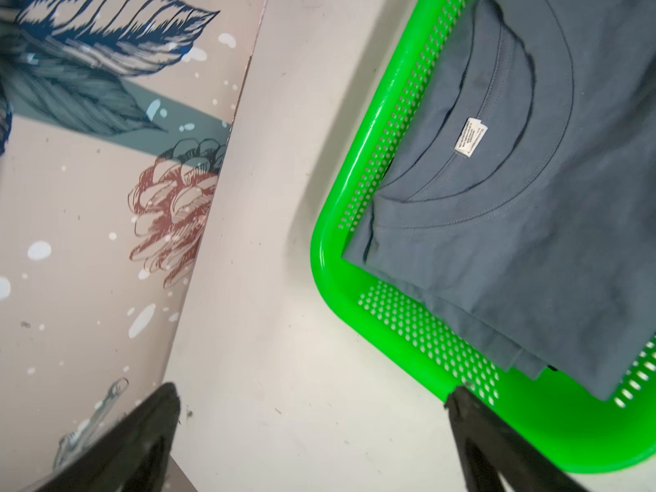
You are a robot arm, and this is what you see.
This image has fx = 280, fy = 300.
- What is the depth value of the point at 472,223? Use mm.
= 241
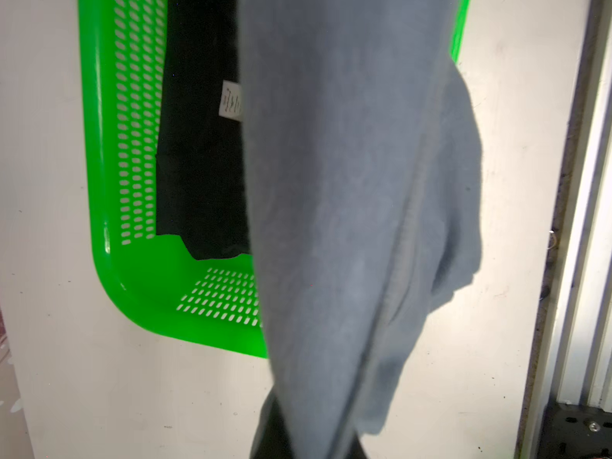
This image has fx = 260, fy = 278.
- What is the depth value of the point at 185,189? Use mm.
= 257
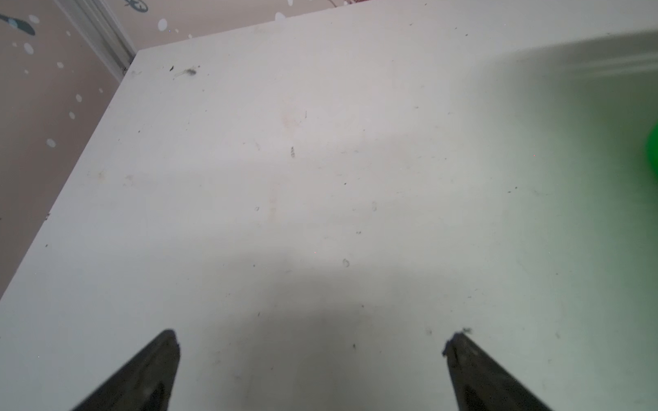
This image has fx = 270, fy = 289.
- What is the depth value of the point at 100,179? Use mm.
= 263
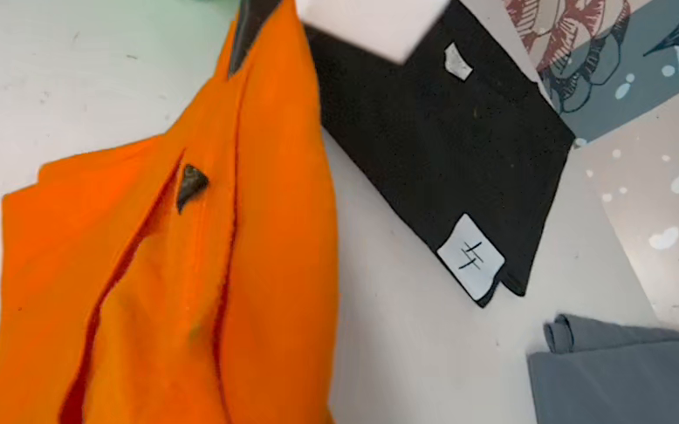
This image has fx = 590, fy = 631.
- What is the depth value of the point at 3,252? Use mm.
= 285
